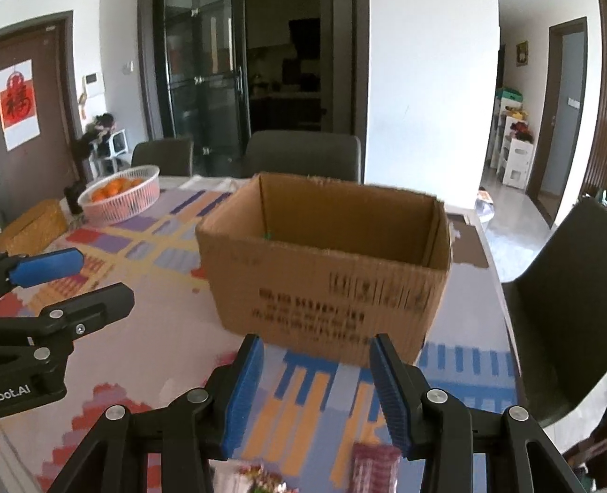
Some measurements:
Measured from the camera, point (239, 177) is 1893 millimeters away.
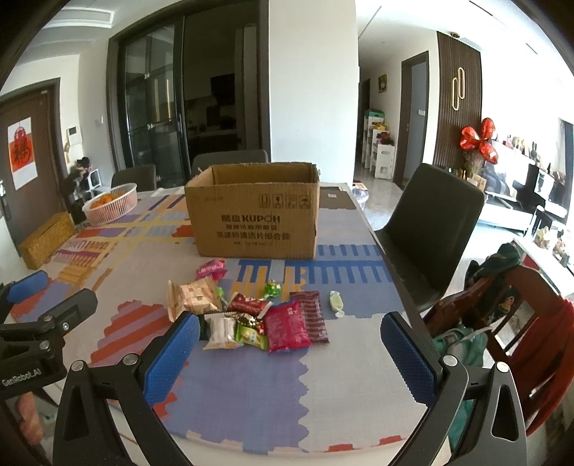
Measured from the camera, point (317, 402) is 200 millimeters away.
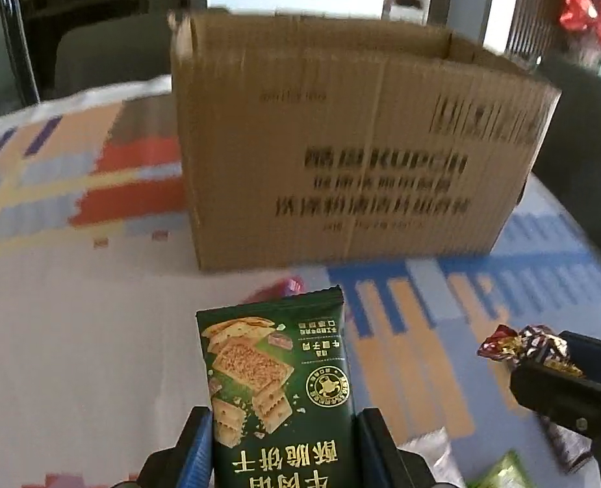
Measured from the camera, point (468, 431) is 192 millimeters away.
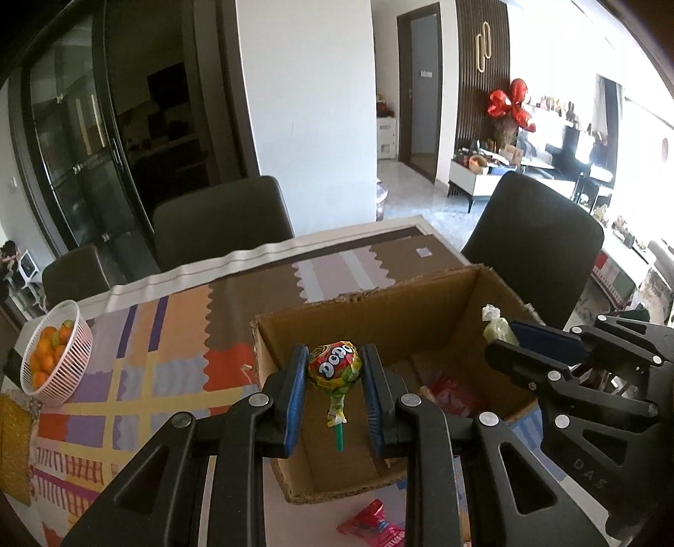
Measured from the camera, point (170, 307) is 431 millimeters away.
